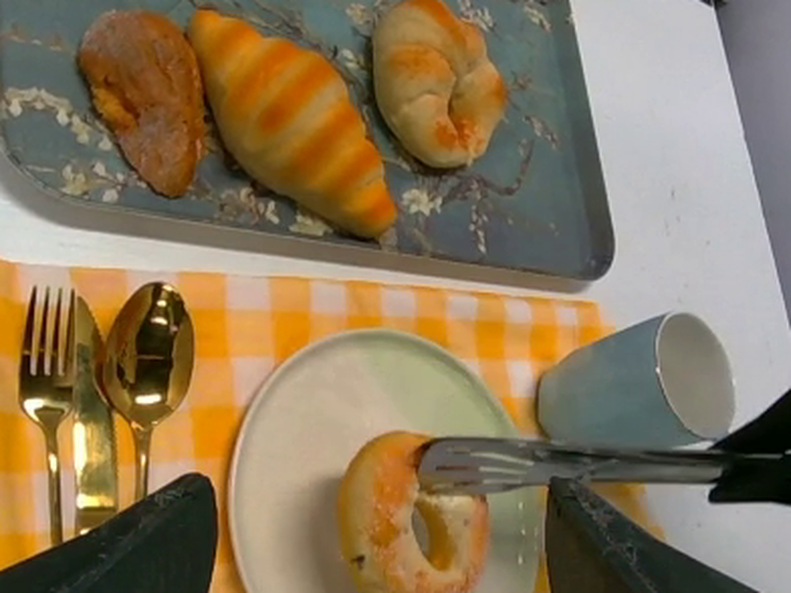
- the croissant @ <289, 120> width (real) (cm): 7
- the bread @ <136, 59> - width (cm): 5
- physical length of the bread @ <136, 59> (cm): 9
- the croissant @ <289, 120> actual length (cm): 12
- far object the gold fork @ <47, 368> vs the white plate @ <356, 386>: white plate
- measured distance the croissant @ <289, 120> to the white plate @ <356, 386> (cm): 15
